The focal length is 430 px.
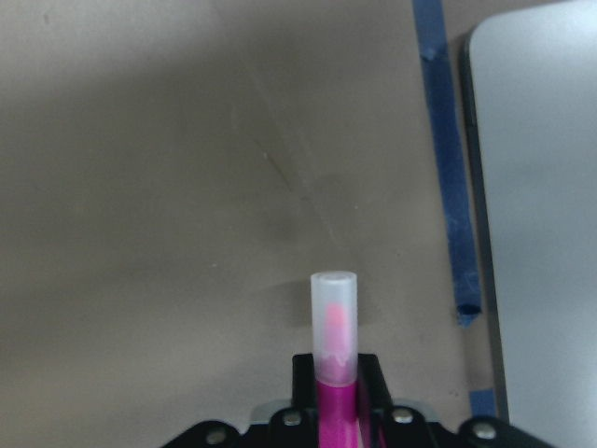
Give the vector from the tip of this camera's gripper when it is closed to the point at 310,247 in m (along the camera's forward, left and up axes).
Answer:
(0.003, 0.009, 0.049)

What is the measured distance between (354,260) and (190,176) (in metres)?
0.068

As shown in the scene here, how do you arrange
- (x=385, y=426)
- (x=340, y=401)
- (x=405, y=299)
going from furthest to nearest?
(x=405, y=299) → (x=340, y=401) → (x=385, y=426)

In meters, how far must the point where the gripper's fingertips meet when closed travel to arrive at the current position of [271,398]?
0.032

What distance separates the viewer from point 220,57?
0.488 ft

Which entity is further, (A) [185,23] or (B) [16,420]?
(B) [16,420]

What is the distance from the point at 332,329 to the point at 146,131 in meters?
0.094

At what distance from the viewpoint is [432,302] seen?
0.552 ft

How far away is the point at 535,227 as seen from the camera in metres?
0.155

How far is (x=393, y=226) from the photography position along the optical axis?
162mm

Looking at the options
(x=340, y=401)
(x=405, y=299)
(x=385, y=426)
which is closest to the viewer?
(x=385, y=426)

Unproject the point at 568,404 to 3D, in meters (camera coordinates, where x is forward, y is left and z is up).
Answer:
(0.170, -0.106, -0.071)

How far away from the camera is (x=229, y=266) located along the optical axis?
0.539 ft

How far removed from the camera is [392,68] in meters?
0.150

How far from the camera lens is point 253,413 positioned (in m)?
0.169

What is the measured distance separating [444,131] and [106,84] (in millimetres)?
120

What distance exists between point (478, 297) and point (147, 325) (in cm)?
12.9

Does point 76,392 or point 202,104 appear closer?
point 202,104

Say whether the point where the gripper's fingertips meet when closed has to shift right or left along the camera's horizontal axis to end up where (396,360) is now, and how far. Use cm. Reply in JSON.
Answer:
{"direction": "right", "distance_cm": 2.6}

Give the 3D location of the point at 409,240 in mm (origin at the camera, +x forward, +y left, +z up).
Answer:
(163, -41, -5)

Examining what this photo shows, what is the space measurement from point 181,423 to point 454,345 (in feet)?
0.379

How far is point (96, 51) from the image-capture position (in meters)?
0.148

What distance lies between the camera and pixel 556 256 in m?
0.157

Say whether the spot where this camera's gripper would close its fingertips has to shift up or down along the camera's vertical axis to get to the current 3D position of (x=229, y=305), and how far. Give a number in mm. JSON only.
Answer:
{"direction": "up", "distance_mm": 27}

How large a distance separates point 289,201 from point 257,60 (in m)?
0.050

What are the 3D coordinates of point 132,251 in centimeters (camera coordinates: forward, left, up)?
(16.2, 6.3, -1.0)

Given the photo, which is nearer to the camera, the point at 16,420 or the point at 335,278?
the point at 335,278
